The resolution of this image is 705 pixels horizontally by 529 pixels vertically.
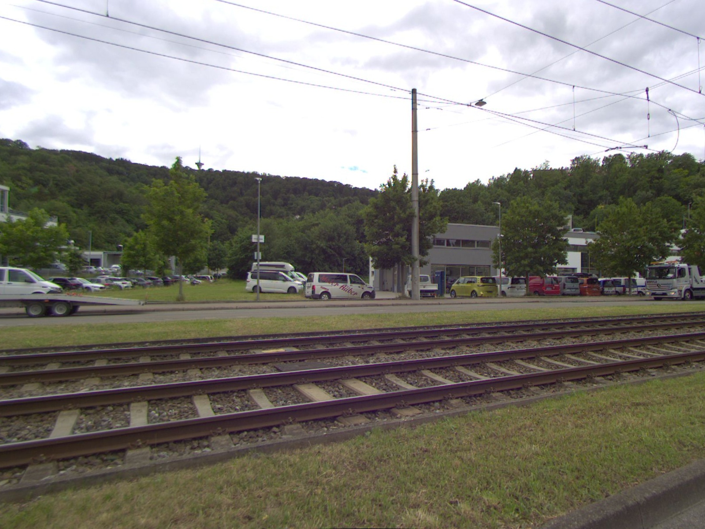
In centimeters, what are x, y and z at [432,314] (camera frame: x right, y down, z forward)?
(242, 144, 1293)

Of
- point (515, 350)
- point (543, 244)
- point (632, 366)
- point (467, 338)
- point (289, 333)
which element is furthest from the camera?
point (543, 244)

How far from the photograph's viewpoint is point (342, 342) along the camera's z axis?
930 cm

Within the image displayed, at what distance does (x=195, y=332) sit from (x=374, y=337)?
12.8 feet

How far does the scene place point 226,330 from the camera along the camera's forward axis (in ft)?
31.6

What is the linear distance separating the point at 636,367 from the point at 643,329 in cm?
564

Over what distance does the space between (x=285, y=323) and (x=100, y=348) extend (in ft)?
13.0

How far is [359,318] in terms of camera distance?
11.7m

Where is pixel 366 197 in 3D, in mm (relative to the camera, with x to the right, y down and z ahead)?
(971, -4390, 29450)

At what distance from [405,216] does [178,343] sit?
2066cm

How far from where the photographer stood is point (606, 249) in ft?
127

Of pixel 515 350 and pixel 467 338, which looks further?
pixel 467 338

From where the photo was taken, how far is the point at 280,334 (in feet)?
31.7

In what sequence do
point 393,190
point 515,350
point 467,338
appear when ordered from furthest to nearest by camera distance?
point 393,190
point 467,338
point 515,350

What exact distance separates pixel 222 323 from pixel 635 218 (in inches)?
1460

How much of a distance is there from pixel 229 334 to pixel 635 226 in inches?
1438

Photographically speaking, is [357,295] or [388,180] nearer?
[357,295]

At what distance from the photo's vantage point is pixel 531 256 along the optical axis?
31.1m

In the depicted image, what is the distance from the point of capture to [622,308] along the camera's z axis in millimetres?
15928

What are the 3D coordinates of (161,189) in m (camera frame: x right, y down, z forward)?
(-10.38, -3.91, 24.09)

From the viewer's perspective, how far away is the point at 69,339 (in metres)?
8.44

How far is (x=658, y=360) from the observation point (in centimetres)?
700
